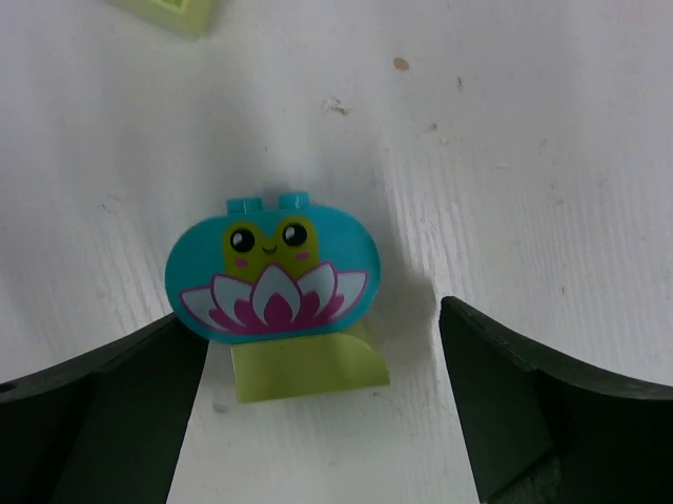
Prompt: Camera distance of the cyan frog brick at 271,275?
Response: around 120 millimetres

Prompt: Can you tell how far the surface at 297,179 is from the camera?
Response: around 148 millimetres

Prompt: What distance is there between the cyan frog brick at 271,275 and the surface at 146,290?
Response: around 58 millimetres

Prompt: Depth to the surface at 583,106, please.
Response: around 154 millimetres

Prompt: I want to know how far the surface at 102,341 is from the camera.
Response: around 150 millimetres

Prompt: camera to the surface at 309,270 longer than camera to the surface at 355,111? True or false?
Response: false

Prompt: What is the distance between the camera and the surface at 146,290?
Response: around 149 millimetres

